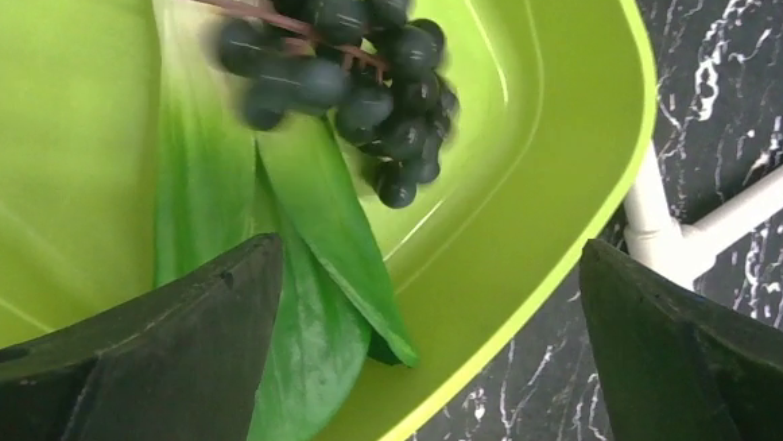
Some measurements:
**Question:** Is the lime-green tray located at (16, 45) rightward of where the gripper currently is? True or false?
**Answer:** False

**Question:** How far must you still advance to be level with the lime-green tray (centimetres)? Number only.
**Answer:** 9.8

